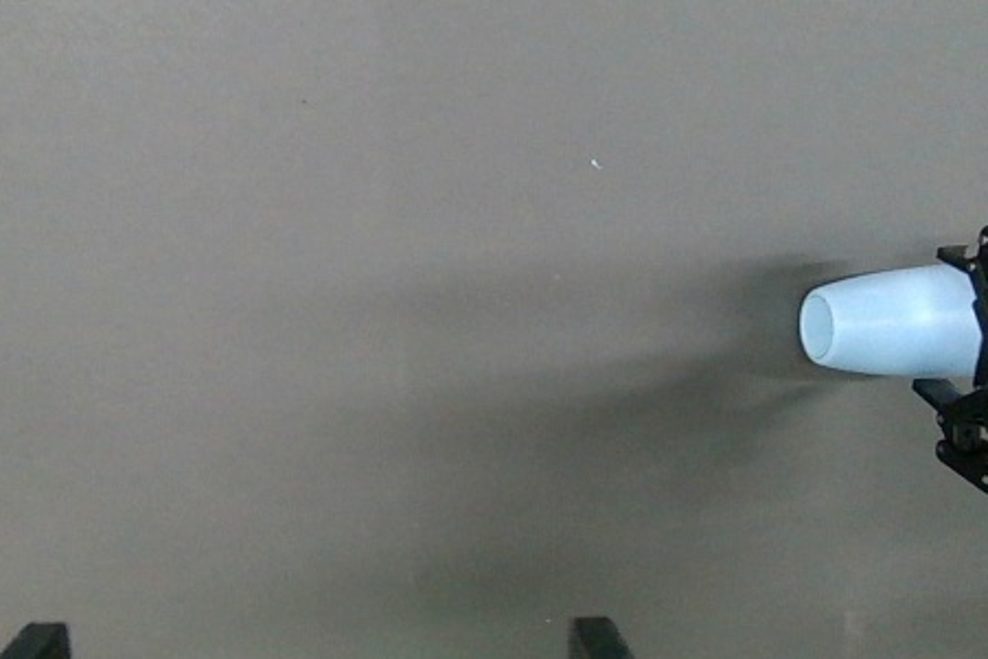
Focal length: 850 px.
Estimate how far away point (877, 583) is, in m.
0.68
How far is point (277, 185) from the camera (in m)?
0.54
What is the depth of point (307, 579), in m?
0.63
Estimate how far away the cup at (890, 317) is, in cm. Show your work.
Real span ~ 6.4 cm
Edge pixels: (890, 270), (890, 375)
Apparent span = 375 - 270 = 105 px
Depth = focal length * real span / apparent span = 850 * 6.4 / 105 = 51.8 cm
